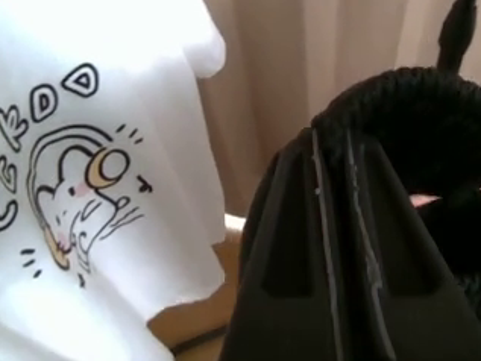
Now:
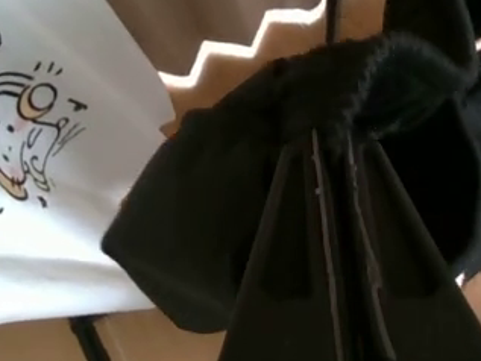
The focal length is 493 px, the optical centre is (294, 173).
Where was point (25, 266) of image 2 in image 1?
[39, 353]
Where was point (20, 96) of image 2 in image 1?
[93, 157]
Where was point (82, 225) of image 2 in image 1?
[113, 322]
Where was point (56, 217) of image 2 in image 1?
[90, 303]
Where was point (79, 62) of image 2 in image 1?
[158, 145]
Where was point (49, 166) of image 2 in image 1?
[94, 248]
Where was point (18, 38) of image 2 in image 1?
[113, 92]
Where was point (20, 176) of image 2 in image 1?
[66, 245]
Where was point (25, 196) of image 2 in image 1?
[66, 266]
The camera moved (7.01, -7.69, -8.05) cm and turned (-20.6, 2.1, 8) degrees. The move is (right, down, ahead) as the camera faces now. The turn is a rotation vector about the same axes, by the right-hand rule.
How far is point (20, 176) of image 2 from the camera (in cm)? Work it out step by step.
Same point in image 1: (66, 245)
Lens distortion: small
Corrected for the turn = (66, 245) rotated by (20.6, -2.1, -8) degrees = (43, 99)
Parallax in y = 99 - 176 = -77 px
Pixels from centre = 99 - 173 = -74 px
Depth = (focal length * move down - pixels from centre * move ahead) / parallax = (493 * (-7.69) - (-74) * (-8.05)) / (-77) = (-3791.17 - 595.7) / (-77) = -4386.87 / (-77) = 57.0 cm
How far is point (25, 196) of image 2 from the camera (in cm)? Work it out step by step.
Same point in image 1: (66, 266)
Lens distortion: small
Corrected for the turn = (66, 266) rotated by (20.6, -2.1, -8) degrees = (50, 120)
Parallax in y = 120 - 196 = -76 px
Pixels from centre = 120 - 173 = -53 px
Depth = (focal length * move down - pixels from centre * move ahead) / parallax = (493 * (-7.69) - (-53) * (-8.05)) / (-76) = (-3791.17 - 426.65) / (-76) = -4217.82 / (-76) = 55.5 cm
